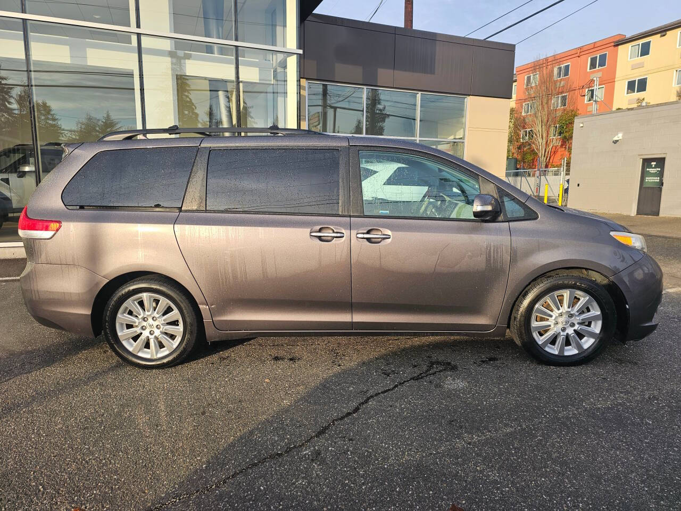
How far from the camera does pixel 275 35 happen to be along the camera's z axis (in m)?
10.2

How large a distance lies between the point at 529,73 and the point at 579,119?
79.2 feet

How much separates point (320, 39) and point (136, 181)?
11.1 meters

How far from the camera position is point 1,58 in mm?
8789

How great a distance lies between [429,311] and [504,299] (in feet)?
1.89

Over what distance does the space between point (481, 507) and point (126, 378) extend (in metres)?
2.62

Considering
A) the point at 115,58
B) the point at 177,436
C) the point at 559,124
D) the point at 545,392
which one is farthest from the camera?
the point at 559,124

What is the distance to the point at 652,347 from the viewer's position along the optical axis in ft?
12.7

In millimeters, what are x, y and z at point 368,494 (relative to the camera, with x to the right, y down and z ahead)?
(130, 1107, 2041)

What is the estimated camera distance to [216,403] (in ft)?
9.53

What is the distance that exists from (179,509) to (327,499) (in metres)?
0.66

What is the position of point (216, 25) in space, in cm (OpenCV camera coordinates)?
(-280, -518, 990)

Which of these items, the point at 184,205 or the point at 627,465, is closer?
the point at 627,465

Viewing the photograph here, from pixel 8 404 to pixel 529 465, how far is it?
10.5ft

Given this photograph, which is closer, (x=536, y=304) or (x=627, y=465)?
(x=627, y=465)

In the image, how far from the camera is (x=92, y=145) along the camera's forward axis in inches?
137

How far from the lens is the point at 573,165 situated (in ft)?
68.2

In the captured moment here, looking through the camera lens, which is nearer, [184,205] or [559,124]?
[184,205]

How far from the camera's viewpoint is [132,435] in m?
2.54

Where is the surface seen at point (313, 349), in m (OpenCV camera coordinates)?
(-0.24, 0.83, 3.88)

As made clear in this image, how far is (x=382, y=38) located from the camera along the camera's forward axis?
13.5 m

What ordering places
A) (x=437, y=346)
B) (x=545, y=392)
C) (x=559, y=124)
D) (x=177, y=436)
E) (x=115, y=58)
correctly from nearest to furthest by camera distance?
(x=177, y=436) → (x=545, y=392) → (x=437, y=346) → (x=115, y=58) → (x=559, y=124)

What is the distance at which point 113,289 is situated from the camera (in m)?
3.41
